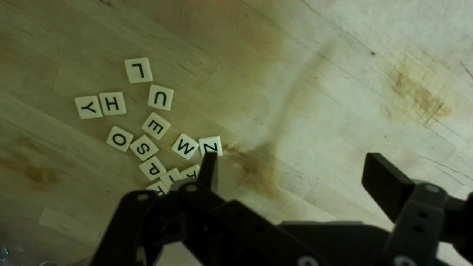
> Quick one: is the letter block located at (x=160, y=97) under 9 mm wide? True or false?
False
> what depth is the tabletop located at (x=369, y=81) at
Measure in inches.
Approx. 8.7 in
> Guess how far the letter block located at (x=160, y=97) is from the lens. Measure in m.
Approx. 0.224 m
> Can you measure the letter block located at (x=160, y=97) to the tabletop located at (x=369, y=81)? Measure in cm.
Approx. 17.2 cm
